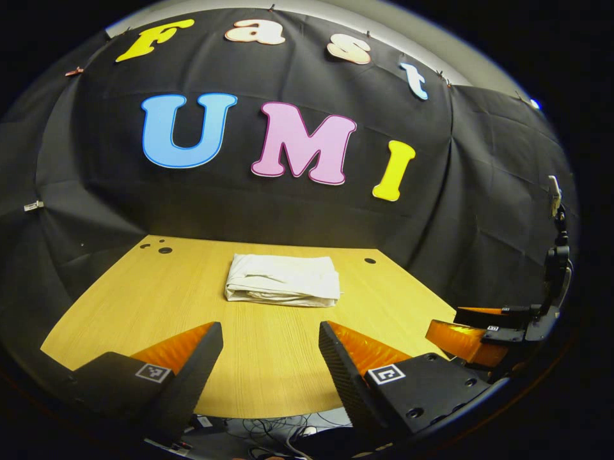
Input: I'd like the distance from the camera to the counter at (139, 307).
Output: Roughly 33.8 centimeters
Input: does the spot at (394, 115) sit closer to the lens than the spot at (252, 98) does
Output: No
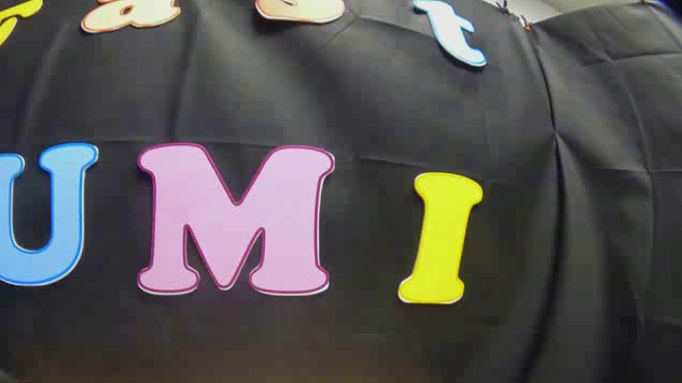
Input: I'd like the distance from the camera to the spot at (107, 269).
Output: Roughly 50.8 centimeters
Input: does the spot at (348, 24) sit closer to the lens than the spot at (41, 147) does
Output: No
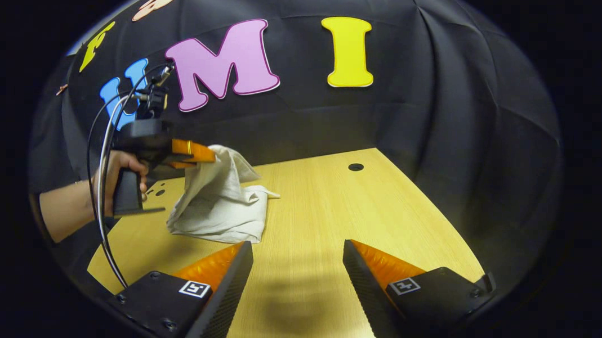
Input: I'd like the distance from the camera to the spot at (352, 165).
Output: Roughly 66.1 centimeters
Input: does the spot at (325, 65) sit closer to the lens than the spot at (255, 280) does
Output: No
